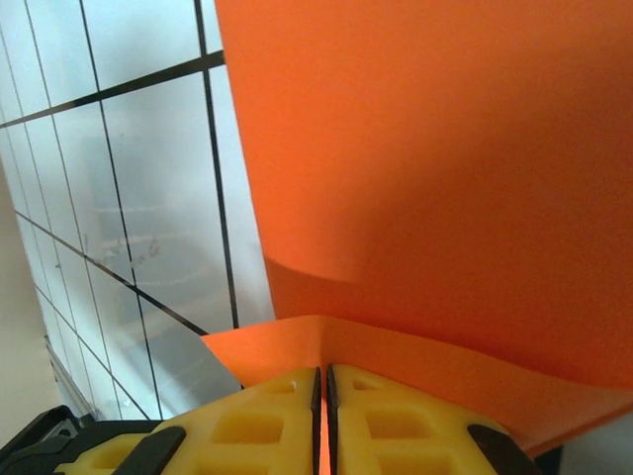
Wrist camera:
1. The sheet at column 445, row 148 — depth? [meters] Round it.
About 0.07 meters.
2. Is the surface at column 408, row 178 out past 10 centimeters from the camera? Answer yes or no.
No
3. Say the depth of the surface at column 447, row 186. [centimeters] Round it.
That's 7 centimeters.
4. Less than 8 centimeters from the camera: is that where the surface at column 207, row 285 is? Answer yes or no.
No
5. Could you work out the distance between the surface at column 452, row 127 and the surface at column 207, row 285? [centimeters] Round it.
That's roughly 11 centimeters.
